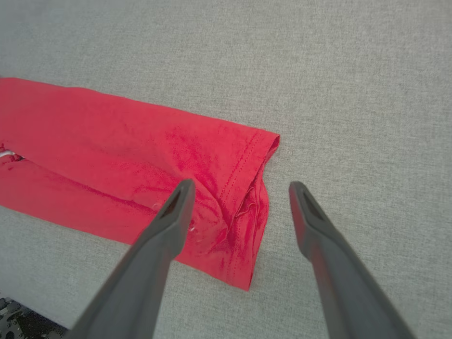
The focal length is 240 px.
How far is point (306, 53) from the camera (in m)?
0.22
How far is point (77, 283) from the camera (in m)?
0.23
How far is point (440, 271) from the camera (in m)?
0.16
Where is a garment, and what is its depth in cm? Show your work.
Position in the image: (77, 155)
Edge pixels: (83, 230), (128, 99)
Size in the image = sqrt((128 - 83)^2 + (230 - 99)^2) = 139 px
Physical size ≈ 13.3 cm
Distance = focal length * physical size / size in the image = 240 * 13.3 / 139 = 23.0 cm
